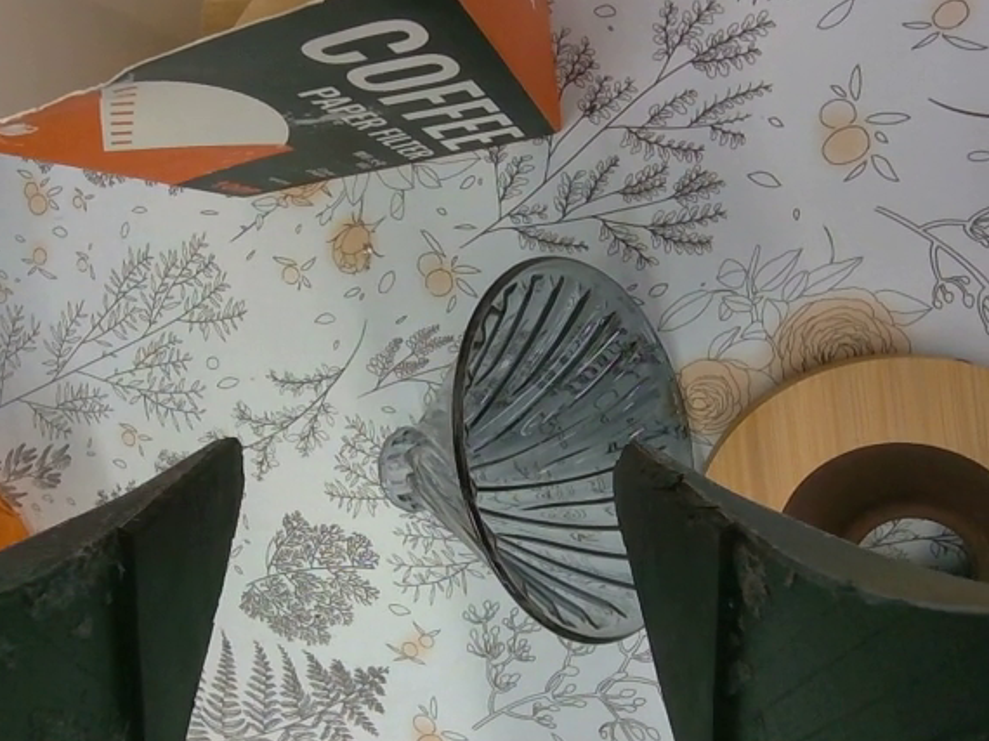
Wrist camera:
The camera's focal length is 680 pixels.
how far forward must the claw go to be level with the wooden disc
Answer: 38 millimetres
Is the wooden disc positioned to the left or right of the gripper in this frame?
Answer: Right
